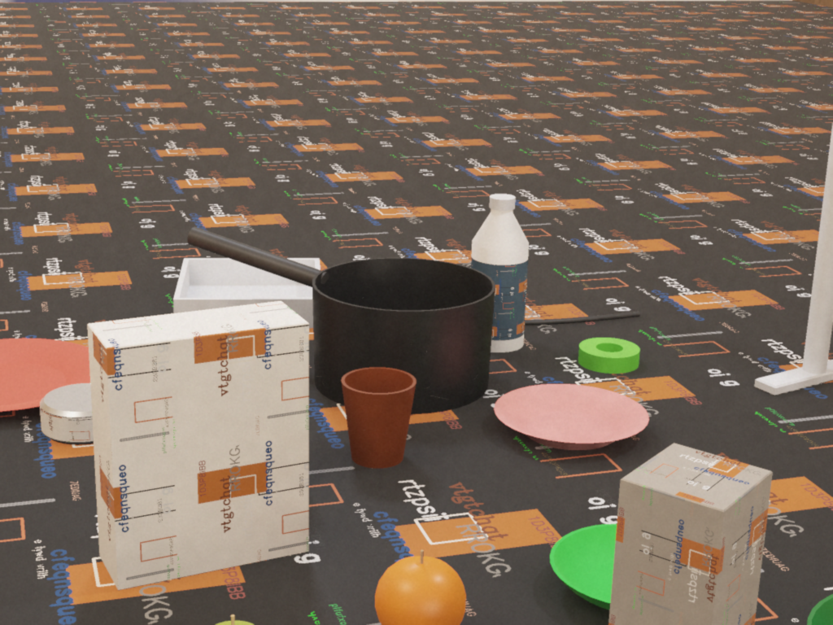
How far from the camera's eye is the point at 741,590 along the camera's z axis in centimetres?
83.9

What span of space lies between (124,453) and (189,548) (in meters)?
0.10

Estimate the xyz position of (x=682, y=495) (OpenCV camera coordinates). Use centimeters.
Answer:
(15.9, 10.9, 80.3)

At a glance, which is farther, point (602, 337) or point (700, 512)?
point (602, 337)

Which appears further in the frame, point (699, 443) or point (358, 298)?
point (358, 298)

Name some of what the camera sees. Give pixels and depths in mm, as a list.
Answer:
- plate (571, 415): 1414 mm
- box (200, 440): 1051 mm

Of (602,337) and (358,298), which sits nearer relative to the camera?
(358,298)

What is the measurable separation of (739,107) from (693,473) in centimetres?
268.3

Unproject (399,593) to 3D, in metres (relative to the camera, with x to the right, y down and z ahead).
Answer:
(-0.013, 0.202, 0.968)

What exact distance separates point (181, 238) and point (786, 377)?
961 mm

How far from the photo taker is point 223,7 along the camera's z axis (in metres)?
5.34

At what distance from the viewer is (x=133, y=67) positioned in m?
3.74

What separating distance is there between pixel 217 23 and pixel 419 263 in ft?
11.41

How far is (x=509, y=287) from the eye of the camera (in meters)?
1.58

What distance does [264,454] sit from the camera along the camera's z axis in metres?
1.08

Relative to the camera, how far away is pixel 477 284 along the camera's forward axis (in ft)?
5.00

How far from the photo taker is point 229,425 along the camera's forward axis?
105.8cm

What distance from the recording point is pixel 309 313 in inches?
65.53
